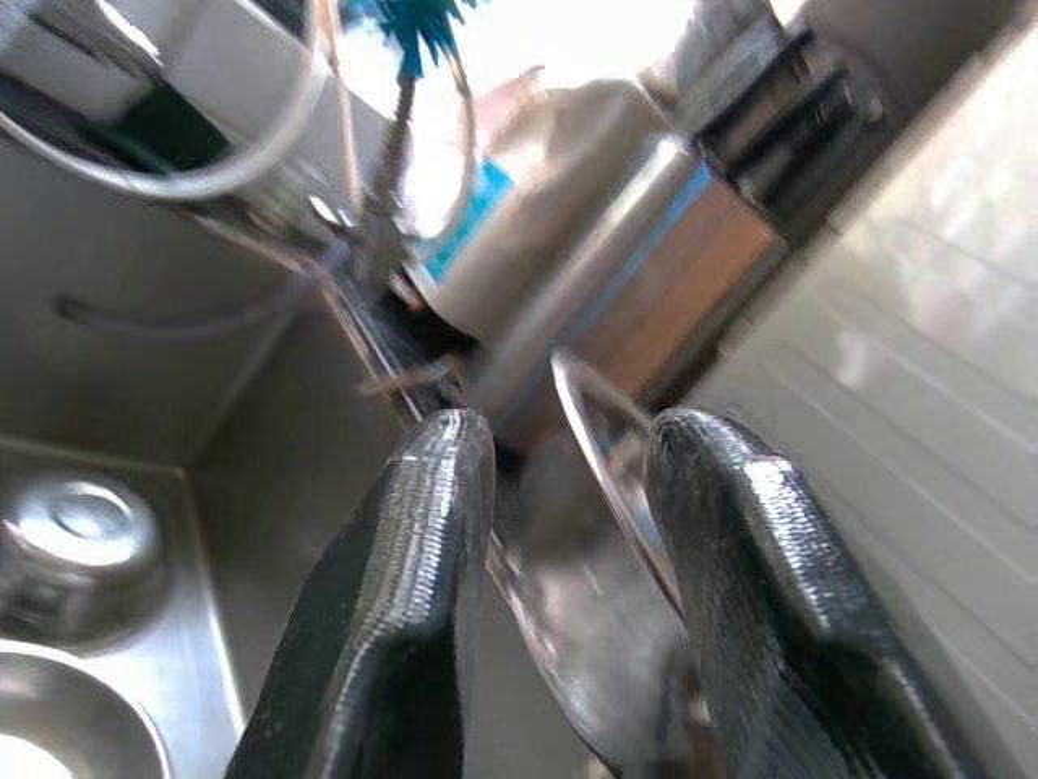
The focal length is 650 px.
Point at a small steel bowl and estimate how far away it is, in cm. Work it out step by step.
Pixel: (81, 542)
Endpoints: (81, 474), (81, 643)
Size in pixels = 643 - 474 = 169 px
True size ~ 11.4 cm
Distance = focal length * true size / size in pixels = 650 * 11.4 / 169 = 43.8 cm
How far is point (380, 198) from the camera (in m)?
0.380
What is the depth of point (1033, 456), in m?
0.539
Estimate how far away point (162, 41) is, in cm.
40.8
